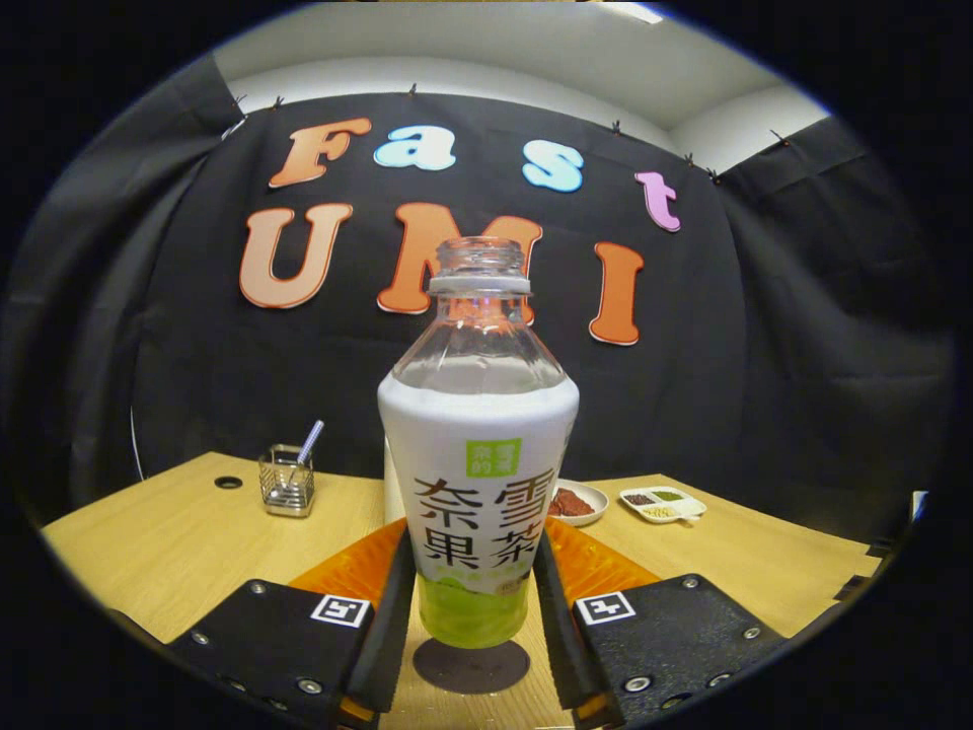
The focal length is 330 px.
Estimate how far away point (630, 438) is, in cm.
77.2
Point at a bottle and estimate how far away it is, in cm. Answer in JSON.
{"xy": [477, 396], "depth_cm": 7.9}
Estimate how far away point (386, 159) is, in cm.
65.5
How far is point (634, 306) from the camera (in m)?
0.777
